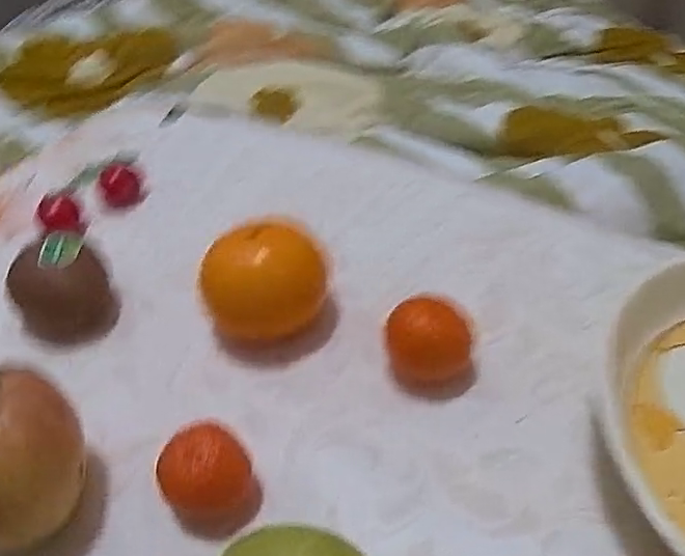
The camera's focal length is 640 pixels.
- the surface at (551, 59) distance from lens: 1.001 metres
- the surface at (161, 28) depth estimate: 1.083 metres
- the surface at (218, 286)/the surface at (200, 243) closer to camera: the surface at (218, 286)
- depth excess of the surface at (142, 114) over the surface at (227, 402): 0.241 metres
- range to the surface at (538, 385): 0.258 metres
